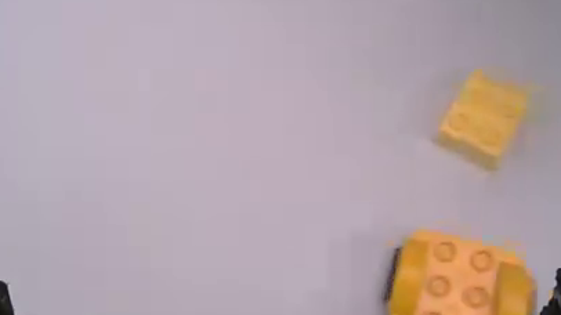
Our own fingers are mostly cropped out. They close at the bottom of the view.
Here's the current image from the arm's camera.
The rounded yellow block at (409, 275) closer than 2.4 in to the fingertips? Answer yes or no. No
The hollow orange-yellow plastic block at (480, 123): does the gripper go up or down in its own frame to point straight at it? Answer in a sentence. For pointing at the hollow orange-yellow plastic block at (480, 123), the required vertical shift in the gripper's frame is down.
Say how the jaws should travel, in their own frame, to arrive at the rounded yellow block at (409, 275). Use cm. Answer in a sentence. Using the gripper's own axes, the move from the fingertips to the rounded yellow block at (409, 275) is 5.8 cm to the right, 8.9 cm down and 10.7 cm forward.
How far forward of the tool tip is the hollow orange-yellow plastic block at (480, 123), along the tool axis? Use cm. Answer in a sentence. The approach depth from the fingertips to the hollow orange-yellow plastic block at (480, 123) is about 16.8 cm.
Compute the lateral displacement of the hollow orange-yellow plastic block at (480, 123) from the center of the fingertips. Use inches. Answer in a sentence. The side offset from the fingertips to the hollow orange-yellow plastic block at (480, 123) works out to 4.0 in to the right.
